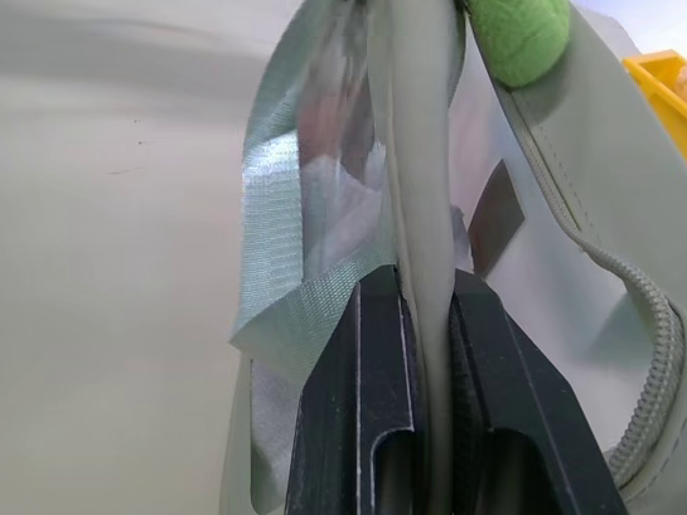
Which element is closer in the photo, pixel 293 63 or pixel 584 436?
pixel 584 436

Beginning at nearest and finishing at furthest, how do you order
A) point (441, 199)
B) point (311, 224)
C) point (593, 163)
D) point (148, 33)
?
point (441, 199) < point (593, 163) < point (311, 224) < point (148, 33)

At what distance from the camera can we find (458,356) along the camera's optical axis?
0.066 m

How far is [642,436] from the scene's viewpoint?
2.76 inches

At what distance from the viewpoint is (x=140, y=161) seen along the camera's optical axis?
0.263 meters

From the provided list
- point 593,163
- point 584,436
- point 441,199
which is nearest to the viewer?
point 584,436

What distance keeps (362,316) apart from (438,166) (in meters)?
0.029

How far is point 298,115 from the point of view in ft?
0.600

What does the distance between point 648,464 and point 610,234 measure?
4.7 cm

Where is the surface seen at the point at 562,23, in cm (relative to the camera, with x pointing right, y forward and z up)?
(5.2, 11.4, 5.5)

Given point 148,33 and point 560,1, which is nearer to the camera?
point 560,1

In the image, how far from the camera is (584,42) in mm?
116

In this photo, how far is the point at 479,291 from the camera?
73 millimetres

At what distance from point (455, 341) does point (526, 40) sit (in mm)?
83

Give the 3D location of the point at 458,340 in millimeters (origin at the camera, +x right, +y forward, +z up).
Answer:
(15, 66, -11)

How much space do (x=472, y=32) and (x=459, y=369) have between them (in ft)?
0.300

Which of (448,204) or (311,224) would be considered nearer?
(448,204)

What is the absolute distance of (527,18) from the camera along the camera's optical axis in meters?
0.112

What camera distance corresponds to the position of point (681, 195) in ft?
0.325

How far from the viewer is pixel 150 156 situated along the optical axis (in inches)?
10.52

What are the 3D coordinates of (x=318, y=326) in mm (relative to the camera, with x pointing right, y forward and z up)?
(-6, 112, -16)

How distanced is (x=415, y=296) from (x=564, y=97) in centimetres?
7.5

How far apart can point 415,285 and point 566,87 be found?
0.076 metres
